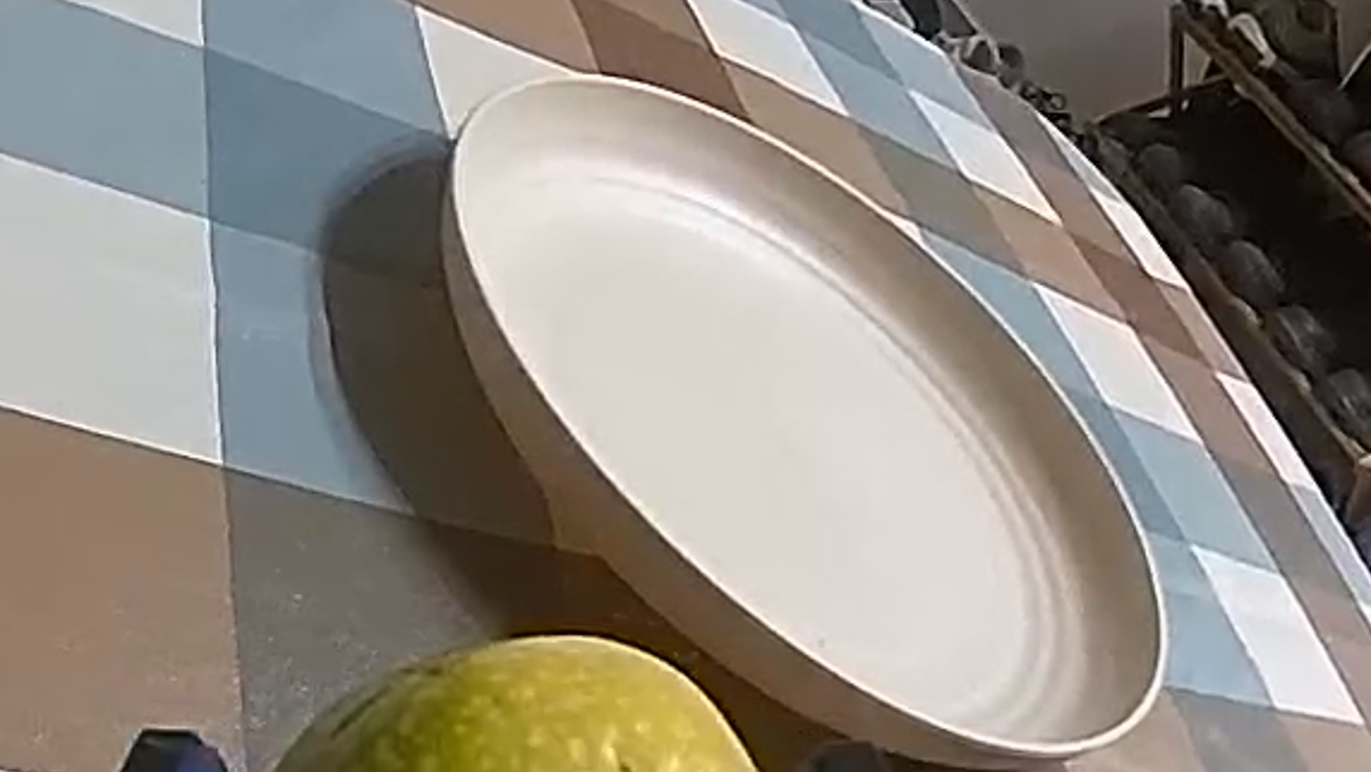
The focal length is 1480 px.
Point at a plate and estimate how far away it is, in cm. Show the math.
Location: (789, 430)
Edges: (476, 112), (1105, 741)
Apparent size = √((1105 - 476)² + (741 - 112)²) = 890 px
Actual size ≈ 19.4 cm
Distance from the camera = focal length · actual size / apparent size = 1480 · 19.4 / 890 = 32.3 cm
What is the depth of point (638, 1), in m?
0.508
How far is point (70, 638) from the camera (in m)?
0.197
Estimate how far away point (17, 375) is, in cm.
22.6
